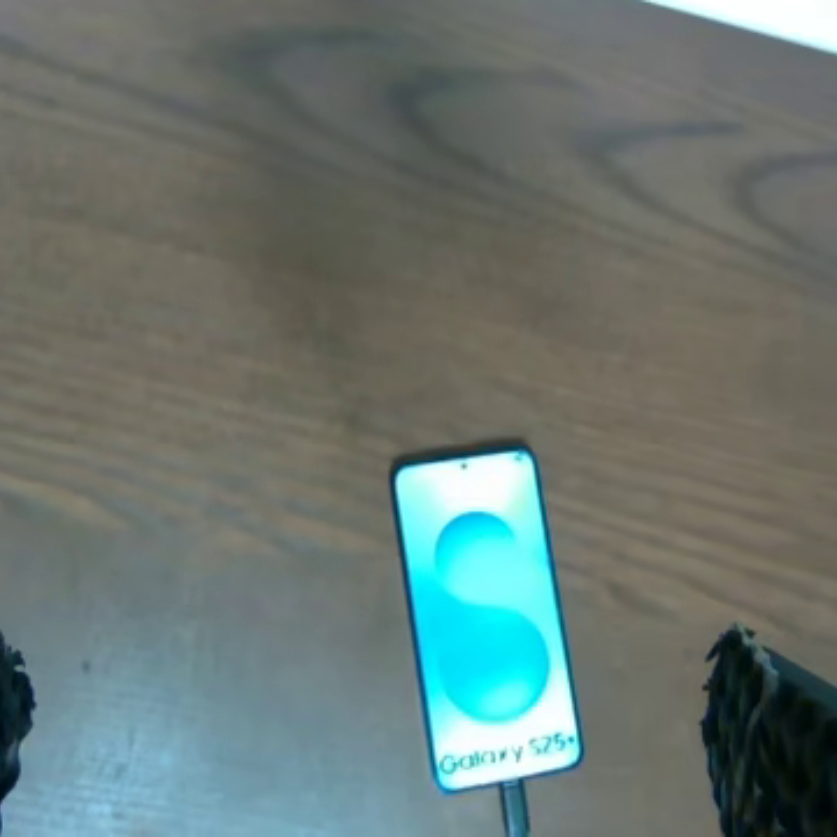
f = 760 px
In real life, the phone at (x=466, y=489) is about 16 centimetres long.
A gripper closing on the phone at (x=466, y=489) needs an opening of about 7 centimetres.
